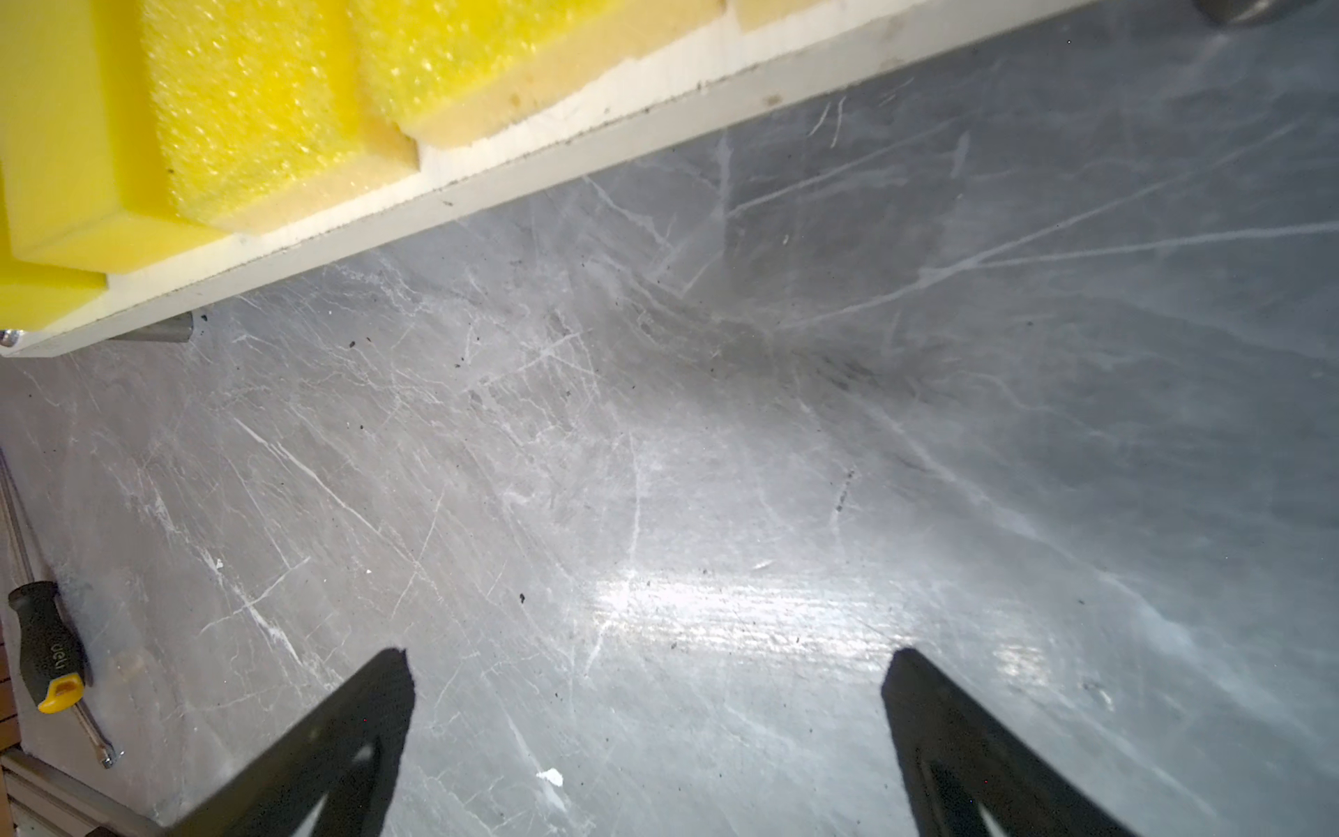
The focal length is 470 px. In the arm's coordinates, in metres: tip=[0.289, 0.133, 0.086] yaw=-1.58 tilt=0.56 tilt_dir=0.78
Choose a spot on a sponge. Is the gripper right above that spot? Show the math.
Sponge: at (467, 65)
Going straight down, the gripper lands at: (736, 543)
Gap right in the image ≈ -0.033 m
Gap up in the image ≈ 0.111 m
Image right, in the arm's axes = (cos(yaw), sin(yaw)) = (cos(-1.58), sin(-1.58)) = (-0.009, -1.000)
Image up, in the arm's axes = (-sin(yaw), cos(yaw)) = (1.000, -0.009)
Move = gap right · image right + gap up · image up = -0.033 · (-0.009, -1.000) + 0.111 · (1.000, -0.009) = (0.111, 0.032) m
Target = tip + move = (0.289, 0.133) + (0.111, 0.032) = (0.400, 0.165) m
Length of the move = √(0.111² + 0.032²) = 0.116 m
Lined up (within 0.02 m)? 0.116 ≥ 0.02, so no
